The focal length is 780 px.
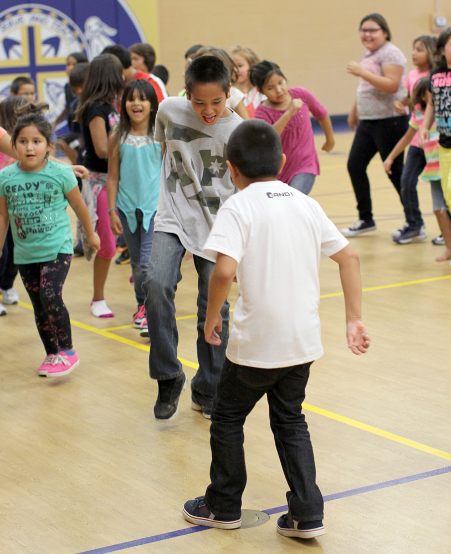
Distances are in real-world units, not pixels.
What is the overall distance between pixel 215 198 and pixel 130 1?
42.2ft

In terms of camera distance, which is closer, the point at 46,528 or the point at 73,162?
the point at 46,528

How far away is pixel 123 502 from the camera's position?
2.74 m

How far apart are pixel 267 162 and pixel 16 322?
3.26 m

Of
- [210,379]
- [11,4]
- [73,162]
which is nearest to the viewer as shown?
[210,379]

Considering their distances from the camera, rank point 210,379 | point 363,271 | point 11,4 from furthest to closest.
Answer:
point 11,4, point 363,271, point 210,379

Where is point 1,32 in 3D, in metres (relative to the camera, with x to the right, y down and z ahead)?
(-4.06, -4.44, 14.17)

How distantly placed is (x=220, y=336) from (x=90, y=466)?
83 centimetres

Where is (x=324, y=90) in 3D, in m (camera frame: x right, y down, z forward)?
(2.42, -4.57, 19.06)

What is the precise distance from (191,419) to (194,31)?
15.0 m

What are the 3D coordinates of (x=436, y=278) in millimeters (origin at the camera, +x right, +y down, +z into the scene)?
(1636, 11, 6051)

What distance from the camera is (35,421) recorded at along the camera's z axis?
139 inches

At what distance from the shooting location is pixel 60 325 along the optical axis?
13.9 ft

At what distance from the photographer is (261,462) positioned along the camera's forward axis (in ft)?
10.00

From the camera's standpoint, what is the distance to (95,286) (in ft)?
17.7

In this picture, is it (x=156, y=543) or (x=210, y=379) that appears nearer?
(x=156, y=543)

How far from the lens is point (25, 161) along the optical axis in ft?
13.3

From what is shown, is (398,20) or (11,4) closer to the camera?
(11,4)

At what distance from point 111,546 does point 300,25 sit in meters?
17.5

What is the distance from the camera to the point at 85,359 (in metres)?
4.45

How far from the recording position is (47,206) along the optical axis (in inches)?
163

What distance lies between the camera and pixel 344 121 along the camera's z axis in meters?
20.0

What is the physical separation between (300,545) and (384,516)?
331 mm
